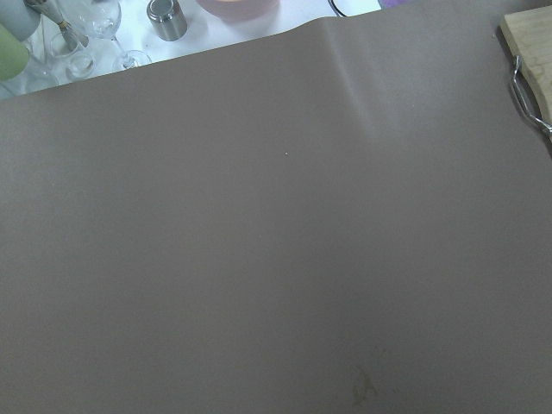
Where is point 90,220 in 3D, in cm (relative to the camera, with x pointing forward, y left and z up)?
(52.3, 24.2, -1.4)

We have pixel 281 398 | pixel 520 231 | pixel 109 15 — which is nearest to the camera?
pixel 281 398

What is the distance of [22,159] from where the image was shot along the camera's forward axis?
21.87 inches

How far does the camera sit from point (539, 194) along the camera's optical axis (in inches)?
19.25

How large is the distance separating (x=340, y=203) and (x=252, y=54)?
0.253m

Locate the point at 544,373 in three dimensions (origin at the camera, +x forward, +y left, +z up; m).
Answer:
(0.434, -0.292, -0.179)

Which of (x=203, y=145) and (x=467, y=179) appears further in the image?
(x=203, y=145)

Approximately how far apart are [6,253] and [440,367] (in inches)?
21.68

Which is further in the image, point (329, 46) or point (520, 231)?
point (329, 46)

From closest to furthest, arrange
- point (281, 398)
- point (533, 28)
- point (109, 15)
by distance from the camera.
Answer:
point (281, 398) < point (533, 28) < point (109, 15)

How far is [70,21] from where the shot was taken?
23.58 inches

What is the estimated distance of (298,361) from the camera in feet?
1.497

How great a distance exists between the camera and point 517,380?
43.4cm

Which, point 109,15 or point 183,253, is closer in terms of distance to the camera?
point 183,253

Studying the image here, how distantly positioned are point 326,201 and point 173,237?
19.9 cm

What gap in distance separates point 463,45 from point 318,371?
1.542ft

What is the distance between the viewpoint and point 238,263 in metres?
0.493

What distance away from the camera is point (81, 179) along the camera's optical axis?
1.772 ft

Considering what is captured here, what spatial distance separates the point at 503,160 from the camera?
19.83 inches

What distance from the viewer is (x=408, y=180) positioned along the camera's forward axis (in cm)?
50.6

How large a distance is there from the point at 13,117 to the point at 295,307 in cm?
48.3

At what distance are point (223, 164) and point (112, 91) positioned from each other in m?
0.202

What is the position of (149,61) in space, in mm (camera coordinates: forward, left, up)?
(691, 218, 254)
